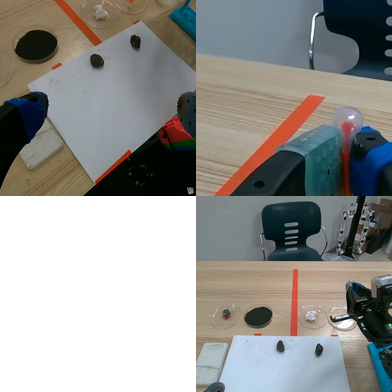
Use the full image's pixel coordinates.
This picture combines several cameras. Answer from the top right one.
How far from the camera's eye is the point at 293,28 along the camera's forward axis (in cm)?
116.3

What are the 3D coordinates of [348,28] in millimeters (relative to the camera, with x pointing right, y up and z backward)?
(148, 189, -1045)

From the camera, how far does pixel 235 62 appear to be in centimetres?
54.1

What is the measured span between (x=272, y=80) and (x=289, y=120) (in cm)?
9.6

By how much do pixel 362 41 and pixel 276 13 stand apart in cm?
25.6

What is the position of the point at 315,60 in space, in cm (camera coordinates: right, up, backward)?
(6.7, 11.5, -119.1)

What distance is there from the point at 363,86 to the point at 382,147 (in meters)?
0.356

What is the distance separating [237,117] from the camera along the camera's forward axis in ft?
1.364

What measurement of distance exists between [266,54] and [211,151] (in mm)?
842

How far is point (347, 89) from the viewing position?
449 mm

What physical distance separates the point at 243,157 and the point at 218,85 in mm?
152

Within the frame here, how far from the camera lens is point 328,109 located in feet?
1.357

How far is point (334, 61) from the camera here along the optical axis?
120.0 centimetres

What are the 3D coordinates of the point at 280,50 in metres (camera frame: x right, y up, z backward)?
(-0.036, 0.140, -1.189)

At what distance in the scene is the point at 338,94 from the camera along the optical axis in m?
0.441

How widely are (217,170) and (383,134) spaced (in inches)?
6.11

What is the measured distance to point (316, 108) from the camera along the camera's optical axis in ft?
1.370

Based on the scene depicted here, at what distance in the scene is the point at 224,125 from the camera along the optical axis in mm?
403
